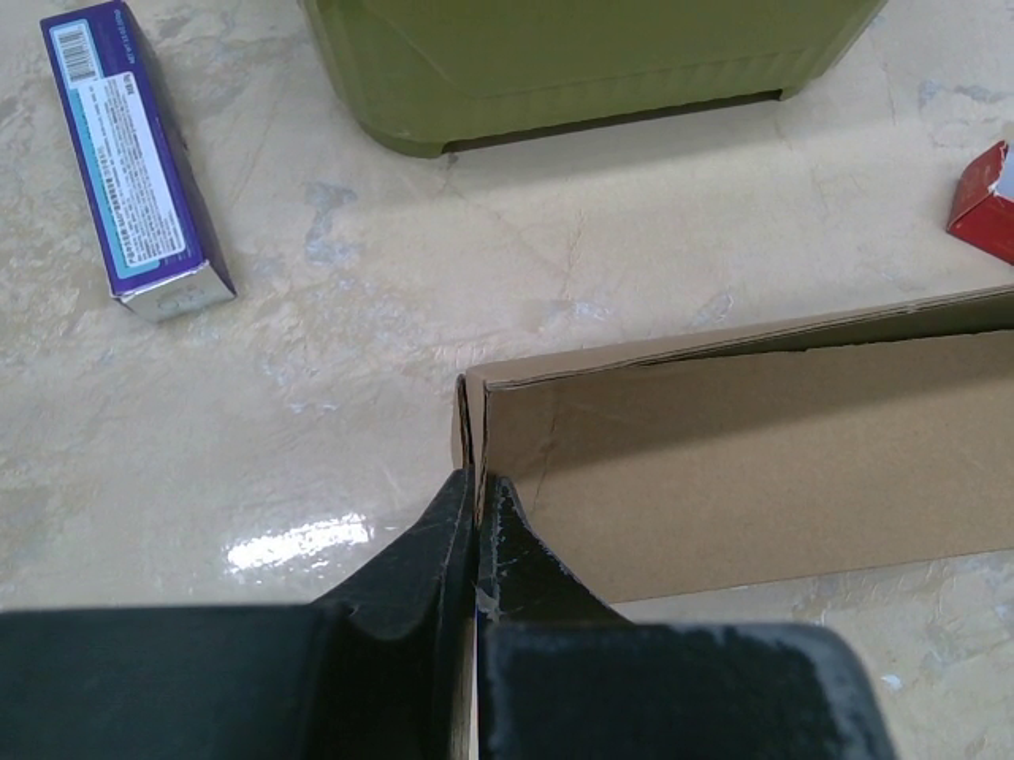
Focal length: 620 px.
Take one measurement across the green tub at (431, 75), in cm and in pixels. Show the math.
Real span: about 29.8 cm
Edge pixels: (331, 78), (813, 78)
Apparent span = 813 - 331 = 482 px
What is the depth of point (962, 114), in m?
0.430
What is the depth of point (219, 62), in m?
0.396
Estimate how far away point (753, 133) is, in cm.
41.2
